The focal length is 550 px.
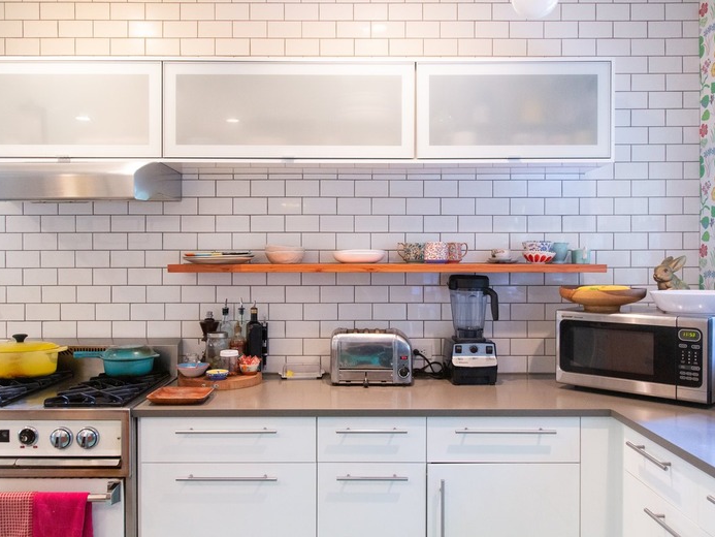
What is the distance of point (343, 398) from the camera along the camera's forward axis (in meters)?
2.33

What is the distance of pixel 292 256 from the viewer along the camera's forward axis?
8.60 ft

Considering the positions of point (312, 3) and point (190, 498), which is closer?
point (190, 498)

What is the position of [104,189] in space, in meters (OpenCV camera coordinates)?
(-1.04, -0.32, 2.26)

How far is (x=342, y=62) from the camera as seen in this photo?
243cm

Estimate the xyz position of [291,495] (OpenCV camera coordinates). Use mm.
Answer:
(-261, 896, 2174)

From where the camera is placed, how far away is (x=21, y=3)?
2761 millimetres

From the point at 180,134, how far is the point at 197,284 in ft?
2.56

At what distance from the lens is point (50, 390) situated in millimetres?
2451

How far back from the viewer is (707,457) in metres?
1.59

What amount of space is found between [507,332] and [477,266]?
1.58ft

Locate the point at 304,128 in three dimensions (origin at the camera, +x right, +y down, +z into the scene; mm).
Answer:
(-233, -621, 2438)

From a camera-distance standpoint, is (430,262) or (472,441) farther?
(430,262)

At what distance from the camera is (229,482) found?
85.7 inches

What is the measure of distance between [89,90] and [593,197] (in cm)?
246

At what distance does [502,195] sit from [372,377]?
1.14 metres

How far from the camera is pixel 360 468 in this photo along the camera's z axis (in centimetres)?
218

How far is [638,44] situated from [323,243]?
1878 millimetres

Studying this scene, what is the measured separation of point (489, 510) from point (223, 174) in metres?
1.98

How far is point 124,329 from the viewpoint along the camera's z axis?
2827 millimetres

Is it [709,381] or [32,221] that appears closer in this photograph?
[709,381]
